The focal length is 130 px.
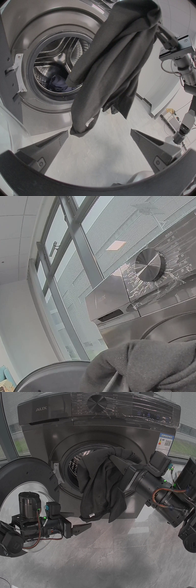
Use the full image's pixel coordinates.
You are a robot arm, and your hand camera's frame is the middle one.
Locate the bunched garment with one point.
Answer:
(194,375)

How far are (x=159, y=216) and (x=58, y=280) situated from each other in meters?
2.32

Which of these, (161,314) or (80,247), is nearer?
(161,314)

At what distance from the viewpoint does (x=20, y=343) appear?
10.723ft

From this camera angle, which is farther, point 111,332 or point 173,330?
point 111,332

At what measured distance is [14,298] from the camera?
371.2cm

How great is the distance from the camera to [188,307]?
180 mm

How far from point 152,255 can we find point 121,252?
112.8 cm

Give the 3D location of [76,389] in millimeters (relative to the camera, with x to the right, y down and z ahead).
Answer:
(-69, 246, 304)

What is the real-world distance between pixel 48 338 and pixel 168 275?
148.66 inches

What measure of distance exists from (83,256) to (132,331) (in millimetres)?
1406

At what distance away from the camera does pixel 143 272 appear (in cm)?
22.2

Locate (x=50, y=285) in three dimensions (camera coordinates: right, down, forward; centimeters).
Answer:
(-103.8, -18.1, 287.0)

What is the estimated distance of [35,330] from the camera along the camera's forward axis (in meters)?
3.56

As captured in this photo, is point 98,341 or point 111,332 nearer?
point 111,332

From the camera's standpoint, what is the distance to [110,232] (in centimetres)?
132.7

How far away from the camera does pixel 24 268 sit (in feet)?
12.11

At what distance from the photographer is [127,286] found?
10.93 inches
